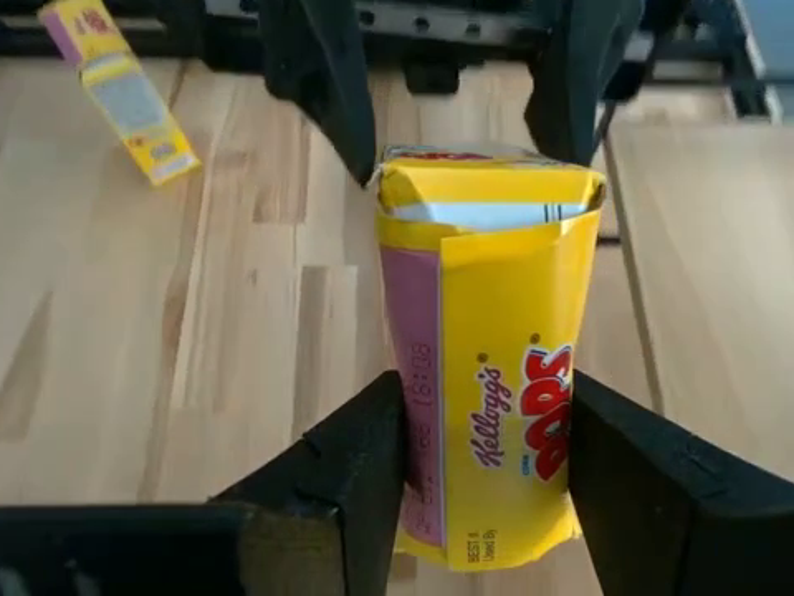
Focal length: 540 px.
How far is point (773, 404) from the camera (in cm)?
25.5
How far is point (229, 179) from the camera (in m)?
0.46
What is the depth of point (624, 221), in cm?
29.5
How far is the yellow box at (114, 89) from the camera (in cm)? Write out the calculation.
True size ≈ 3.8 cm
Opposite edges: (96, 102), (143, 71)
Size in pixels = √((143 − 96)² + (102 − 71)²) = 56 px
Distance from the camera = focal length × true size ÷ size in pixels = 540 × 3.8 ÷ 56 = 36.6 cm
